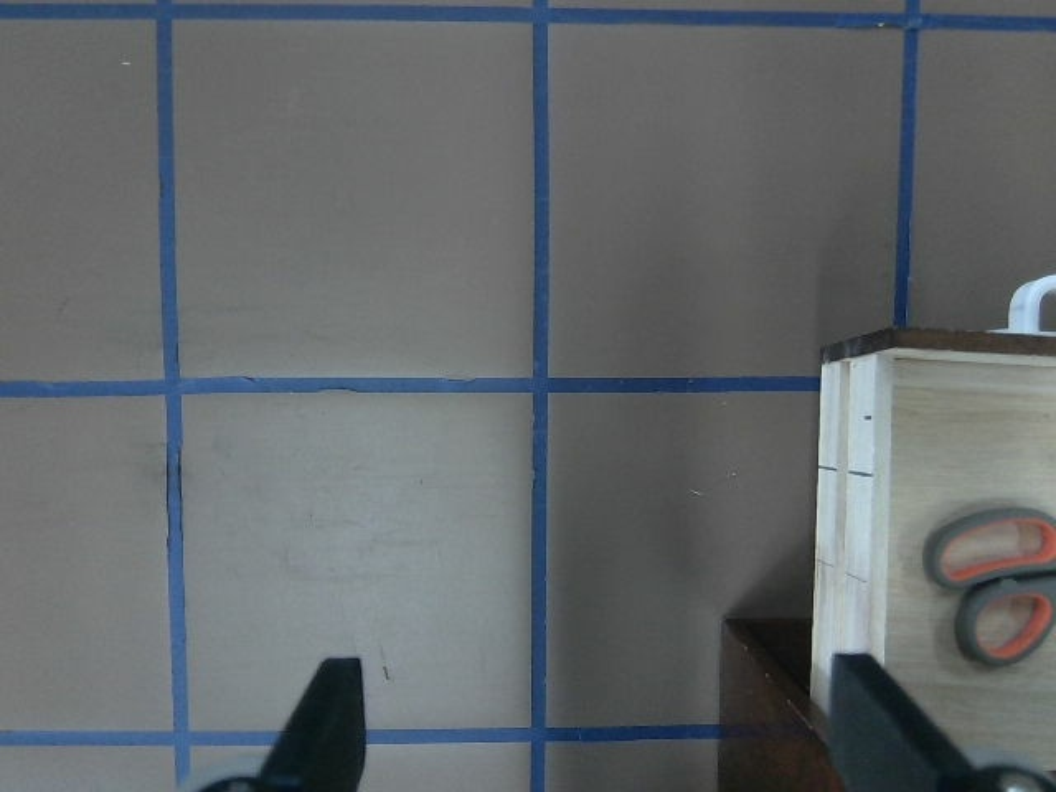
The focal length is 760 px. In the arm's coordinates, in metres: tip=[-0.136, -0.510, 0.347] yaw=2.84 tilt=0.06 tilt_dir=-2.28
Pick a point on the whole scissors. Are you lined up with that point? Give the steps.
Whole scissors: pixel (1007, 578)
Going straight down, the gripper lands at: (539, 456)
Offset right in the image ≈ 0.237 m
Offset up in the image ≈ -0.049 m
Image right, in the arm's axes = (cos(yaw), sin(yaw)) = (cos(2.84), sin(2.84)) = (-0.955, 0.297)
Image up, in the arm's axes = (-sin(yaw), cos(yaw)) = (-0.297, -0.955)
Move = offset right × image right + offset up × image up = 0.237 × (-0.955, 0.297) + (-0.049) × (-0.297, -0.955) = (-0.212, 0.117) m
New position = tip + move = (-0.136, -0.510) + (-0.212, 0.117) = (-0.348, -0.393) m
Length of the move = √((-0.212)² + 0.117²) = 0.242 m
Lined up (within 0.02 m)? 0.242 ≥ 0.02, so no
